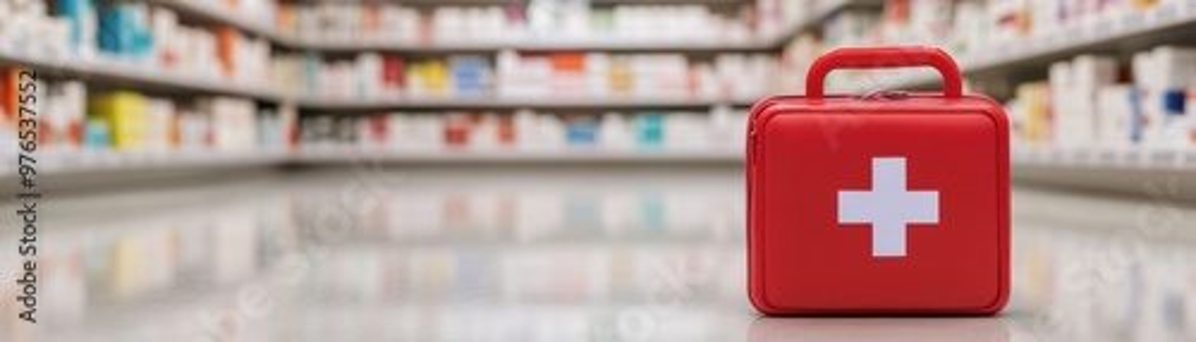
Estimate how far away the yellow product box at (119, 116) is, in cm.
529.7
